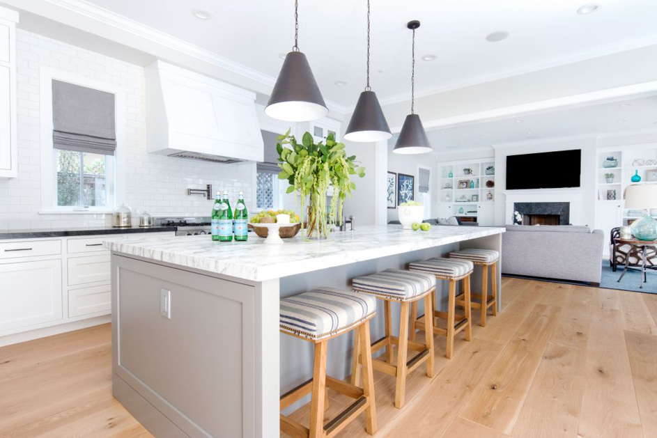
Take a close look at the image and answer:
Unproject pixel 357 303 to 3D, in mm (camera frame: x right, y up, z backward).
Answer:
(125, -359, -1453)

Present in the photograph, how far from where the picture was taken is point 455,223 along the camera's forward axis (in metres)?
7.09

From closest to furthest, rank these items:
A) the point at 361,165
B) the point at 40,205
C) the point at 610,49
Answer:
the point at 40,205 < the point at 610,49 < the point at 361,165

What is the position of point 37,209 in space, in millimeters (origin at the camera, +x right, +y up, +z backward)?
(-2711, 85, -3184)

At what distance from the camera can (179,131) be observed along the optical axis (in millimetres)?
3676

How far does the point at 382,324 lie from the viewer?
2.45 meters

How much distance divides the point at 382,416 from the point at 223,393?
91 centimetres

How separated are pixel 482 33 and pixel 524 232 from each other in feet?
9.68

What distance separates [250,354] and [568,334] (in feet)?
9.60

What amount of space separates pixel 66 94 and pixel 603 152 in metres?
10.0

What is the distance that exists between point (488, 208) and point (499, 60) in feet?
20.0

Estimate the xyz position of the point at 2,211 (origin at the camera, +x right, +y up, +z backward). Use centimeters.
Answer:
(-284, 7, -297)

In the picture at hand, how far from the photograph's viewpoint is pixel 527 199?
8.67 meters

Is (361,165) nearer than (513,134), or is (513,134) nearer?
(361,165)

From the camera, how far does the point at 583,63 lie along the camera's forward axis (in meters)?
3.98

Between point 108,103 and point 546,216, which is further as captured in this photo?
point 546,216

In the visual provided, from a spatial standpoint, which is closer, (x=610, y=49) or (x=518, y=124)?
(x=610, y=49)

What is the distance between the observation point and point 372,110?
8.13 ft

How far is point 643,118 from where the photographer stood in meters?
6.49

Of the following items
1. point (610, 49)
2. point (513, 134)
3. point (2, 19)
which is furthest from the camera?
point (513, 134)

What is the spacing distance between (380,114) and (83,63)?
10.2 ft

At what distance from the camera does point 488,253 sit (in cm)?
323

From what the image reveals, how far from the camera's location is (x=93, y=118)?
11.5ft
